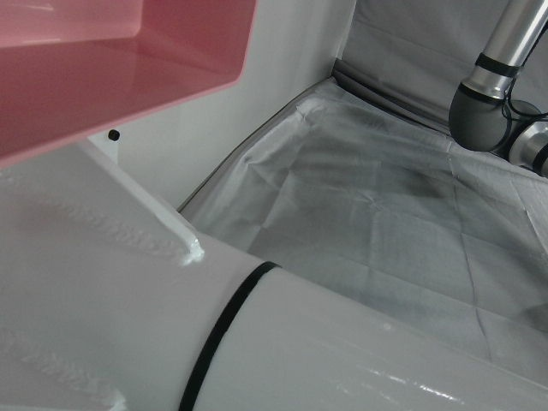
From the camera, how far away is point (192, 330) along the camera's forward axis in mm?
197

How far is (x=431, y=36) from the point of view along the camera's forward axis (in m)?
1.185

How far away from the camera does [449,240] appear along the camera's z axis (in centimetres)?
75.3

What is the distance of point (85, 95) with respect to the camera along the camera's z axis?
0.794 ft

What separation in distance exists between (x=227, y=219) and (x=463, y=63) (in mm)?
965

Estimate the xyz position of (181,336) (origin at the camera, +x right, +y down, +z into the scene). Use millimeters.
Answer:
(-46, 64, 194)

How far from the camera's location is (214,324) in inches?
7.83

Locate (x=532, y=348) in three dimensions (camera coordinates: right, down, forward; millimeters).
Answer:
(373, 209, 571)

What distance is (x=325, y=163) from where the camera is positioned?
34.15 inches

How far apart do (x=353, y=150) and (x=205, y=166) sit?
45.6 cm

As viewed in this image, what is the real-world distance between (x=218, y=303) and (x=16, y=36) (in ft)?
0.689

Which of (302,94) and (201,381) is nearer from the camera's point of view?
(201,381)

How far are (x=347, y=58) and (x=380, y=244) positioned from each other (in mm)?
854

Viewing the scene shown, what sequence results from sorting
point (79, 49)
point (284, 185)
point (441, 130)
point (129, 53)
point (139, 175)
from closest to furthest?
point (79, 49) < point (129, 53) < point (139, 175) < point (284, 185) < point (441, 130)

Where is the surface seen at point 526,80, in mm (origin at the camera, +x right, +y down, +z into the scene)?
(729, -365, 1144)

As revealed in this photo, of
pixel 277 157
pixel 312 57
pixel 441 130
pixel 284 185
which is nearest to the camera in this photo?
pixel 284 185

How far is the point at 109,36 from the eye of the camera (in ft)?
1.054

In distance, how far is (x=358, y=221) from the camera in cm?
72.5

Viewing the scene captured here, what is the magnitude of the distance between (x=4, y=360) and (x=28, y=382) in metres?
0.017

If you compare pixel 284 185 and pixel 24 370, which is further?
pixel 284 185

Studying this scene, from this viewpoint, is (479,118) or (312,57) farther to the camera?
(312,57)

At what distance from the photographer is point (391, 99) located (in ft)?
4.279

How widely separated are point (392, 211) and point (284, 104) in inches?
14.15
